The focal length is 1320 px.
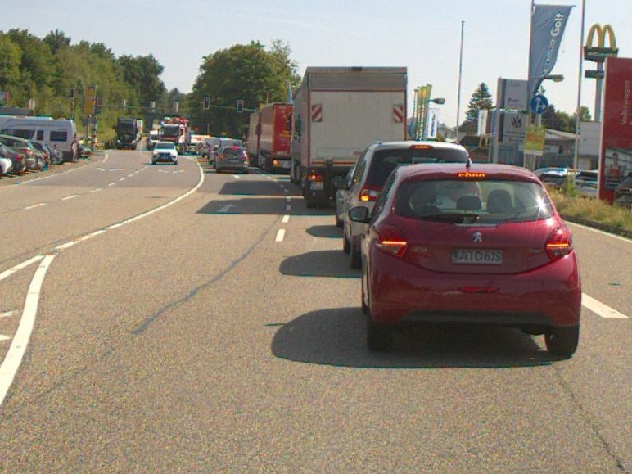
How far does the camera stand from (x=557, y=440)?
7.50m

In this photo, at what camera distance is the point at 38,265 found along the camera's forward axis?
17.7m

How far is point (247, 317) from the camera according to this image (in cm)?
1275

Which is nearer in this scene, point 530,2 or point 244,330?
point 244,330

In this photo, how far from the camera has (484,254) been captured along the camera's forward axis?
407 inches

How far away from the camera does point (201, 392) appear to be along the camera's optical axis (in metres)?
8.65

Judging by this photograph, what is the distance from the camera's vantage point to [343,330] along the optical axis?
12.0m

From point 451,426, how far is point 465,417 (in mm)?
291

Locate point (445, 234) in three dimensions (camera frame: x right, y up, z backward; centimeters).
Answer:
(100, 2, -1030)

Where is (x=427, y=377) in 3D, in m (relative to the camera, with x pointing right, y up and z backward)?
(0.78, -0.94, -9.47)

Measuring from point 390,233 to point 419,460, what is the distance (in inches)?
147

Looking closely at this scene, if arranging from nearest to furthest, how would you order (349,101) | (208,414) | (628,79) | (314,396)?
(208,414) < (314,396) < (349,101) < (628,79)

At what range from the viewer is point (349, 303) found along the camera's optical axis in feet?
46.0

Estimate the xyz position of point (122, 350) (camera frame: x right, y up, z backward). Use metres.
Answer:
(-1.54, -0.86, -10.48)

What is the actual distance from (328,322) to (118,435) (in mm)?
5360

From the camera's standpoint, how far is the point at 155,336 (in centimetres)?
1133

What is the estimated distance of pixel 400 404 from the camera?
8.50 metres

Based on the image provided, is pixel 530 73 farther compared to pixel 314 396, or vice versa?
pixel 530 73

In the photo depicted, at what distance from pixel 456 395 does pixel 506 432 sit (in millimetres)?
1071

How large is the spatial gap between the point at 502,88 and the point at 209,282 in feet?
136

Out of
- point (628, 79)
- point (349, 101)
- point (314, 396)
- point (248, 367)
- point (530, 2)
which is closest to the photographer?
point (314, 396)

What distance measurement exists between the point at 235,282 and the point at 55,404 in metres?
7.91
